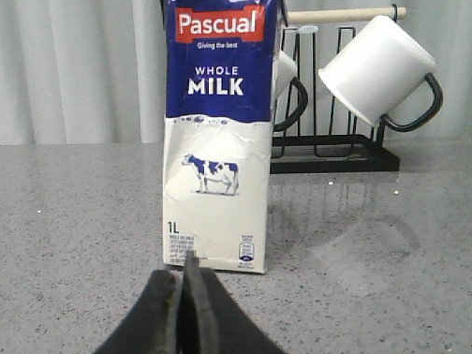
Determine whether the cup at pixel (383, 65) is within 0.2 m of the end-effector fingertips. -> No.
